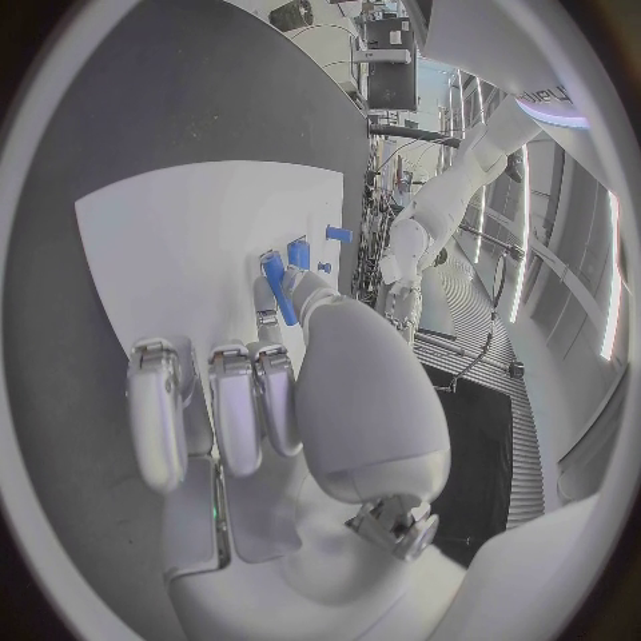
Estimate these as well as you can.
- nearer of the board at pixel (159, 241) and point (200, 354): the board at pixel (159, 241)
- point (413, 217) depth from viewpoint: 34.7cm
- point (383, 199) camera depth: 71.9cm
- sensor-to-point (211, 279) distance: 11.9cm
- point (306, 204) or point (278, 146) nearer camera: point (278, 146)
